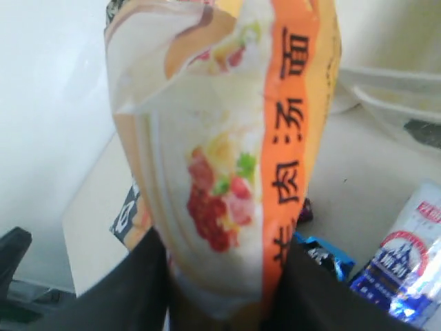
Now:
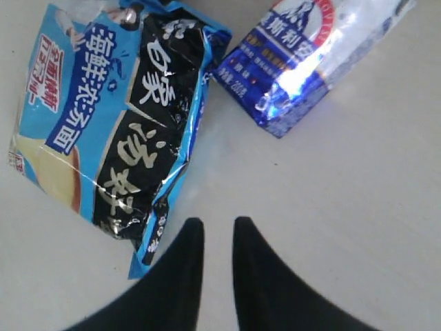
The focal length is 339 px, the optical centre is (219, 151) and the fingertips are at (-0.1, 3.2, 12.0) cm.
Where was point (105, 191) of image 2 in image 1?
out of view
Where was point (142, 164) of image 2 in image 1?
out of view
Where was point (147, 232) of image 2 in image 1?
out of view
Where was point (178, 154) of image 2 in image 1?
out of view
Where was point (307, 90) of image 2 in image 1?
[419, 308]
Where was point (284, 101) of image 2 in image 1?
[402, 317]
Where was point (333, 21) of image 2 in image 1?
[429, 258]
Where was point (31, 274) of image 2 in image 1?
out of view
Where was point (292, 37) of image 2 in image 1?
[400, 269]
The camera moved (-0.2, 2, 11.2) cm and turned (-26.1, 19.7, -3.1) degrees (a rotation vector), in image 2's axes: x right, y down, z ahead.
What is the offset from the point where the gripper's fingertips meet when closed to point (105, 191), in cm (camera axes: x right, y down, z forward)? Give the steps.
In image 1: out of view, so can't triangulate
Depth ~ 20.2 cm
Right of the camera = (x - centre x) * depth / focal length = (105 - 219) * 20.2 / 339 = -6.8 cm
Down from the camera = (y - centre y) * depth / focal length = (191 - 151) * 20.2 / 339 = 2.4 cm
From the fingertips = (right, down, depth) - fingertips = (-6.8, 2.4, 20.2) - (-0.1, 3.2, 12.0) = (-6.7, -0.8, 8.2) cm
Between the fingers? no
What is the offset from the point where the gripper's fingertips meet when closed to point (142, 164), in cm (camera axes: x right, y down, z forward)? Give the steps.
In image 1: out of view, so can't triangulate
Depth ~ 19.8 cm
Right of the camera = (x - centre x) * depth / focal length = (142 - 219) * 19.8 / 339 = -4.5 cm
Down from the camera = (y - centre y) * depth / focal length = (164 - 151) * 19.8 / 339 = 0.8 cm
From the fingertips = (right, down, depth) - fingertips = (-4.5, 0.8, 19.8) - (-0.1, 3.2, 12.0) = (-4.4, -2.4, 7.8) cm
Between the fingers? no
